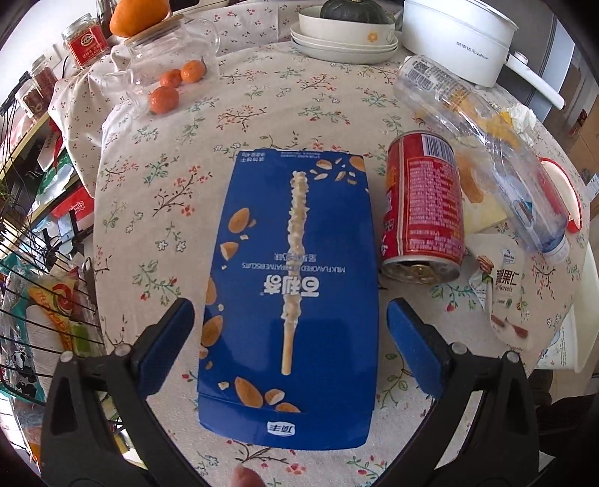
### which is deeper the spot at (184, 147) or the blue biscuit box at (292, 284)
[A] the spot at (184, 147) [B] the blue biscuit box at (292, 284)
[A] the spot at (184, 147)

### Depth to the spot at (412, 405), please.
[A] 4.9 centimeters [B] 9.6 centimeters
[B] 9.6 centimeters

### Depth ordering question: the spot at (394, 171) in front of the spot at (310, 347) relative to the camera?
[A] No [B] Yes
[A] No

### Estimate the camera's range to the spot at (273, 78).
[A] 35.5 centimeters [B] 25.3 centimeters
[B] 25.3 centimeters

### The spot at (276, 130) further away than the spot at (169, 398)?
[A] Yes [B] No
[A] Yes

